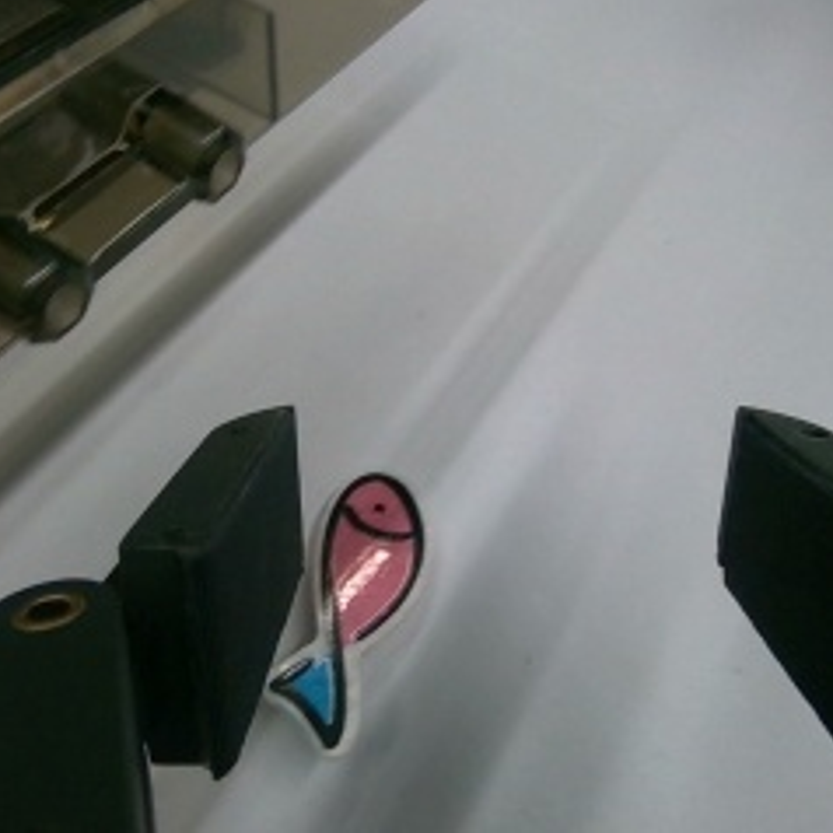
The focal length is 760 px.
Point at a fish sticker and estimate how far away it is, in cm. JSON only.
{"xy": [372, 544], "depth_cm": 14.7}
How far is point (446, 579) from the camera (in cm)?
15.0
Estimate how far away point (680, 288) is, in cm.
19.6
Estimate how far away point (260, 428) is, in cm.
9.3
